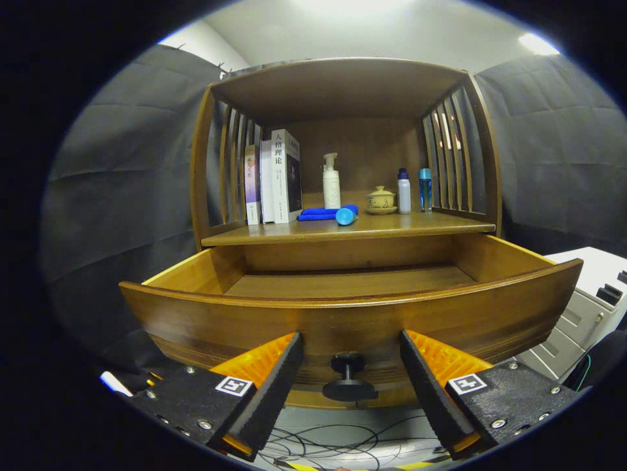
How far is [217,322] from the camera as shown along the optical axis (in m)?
0.154

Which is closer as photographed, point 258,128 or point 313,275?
point 313,275

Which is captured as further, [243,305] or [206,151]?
[206,151]

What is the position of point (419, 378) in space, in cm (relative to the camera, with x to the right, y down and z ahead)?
(5.2, 8.6, 7.7)

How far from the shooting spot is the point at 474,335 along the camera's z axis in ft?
0.405

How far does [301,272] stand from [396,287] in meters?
0.214

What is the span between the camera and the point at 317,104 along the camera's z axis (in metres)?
0.494

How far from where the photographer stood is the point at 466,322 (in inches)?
4.84

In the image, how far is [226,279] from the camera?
0.399 m

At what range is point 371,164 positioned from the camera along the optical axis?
62.2 centimetres

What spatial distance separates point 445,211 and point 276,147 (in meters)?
0.473

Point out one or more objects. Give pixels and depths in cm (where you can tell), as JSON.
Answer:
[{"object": "folded blue cloth", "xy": [319, 214], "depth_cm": 52.5}, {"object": "lidded ceramic cup", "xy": [381, 200], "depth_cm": 52.1}, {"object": "white pump bottle", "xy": [331, 181], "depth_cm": 54.4}, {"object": "wooden drawer", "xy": [349, 320], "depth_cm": 13.5}, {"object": "blue cylinder", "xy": [346, 214], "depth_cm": 37.1}, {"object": "white machine", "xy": [591, 300]}]

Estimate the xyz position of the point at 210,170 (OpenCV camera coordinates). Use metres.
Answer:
(-0.524, -0.368, 0.934)

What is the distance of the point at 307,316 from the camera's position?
0.457 ft

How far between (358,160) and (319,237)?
428mm

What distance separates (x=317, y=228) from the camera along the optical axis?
37.6 centimetres

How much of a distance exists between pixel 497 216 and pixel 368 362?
0.334m

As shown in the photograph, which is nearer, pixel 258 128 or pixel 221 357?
pixel 221 357
